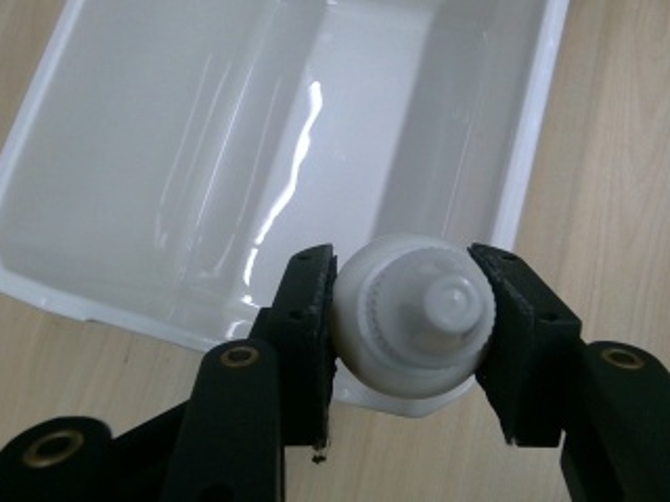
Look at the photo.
How far from the camera would you say the point at column 271, row 260 is? 28 cm
i need the depth for the point at column 74, row 226 21 cm
Let me know the depth of the point at column 120, row 341. 29 cm
Give an estimate of the distance between the point at column 74, row 226 and the point at column 325, row 124. 16 cm
What is the distance between the camera and the point at column 120, row 183? 23 cm
Report the point-to-point distance between the point at column 271, row 260 and the point at column 321, row 120. 10 cm
How far does the point at column 321, row 120 lie from the point of view of this shot? 30 cm
How far is the point at column 227, row 237 from me, looking through this camera? 29 cm
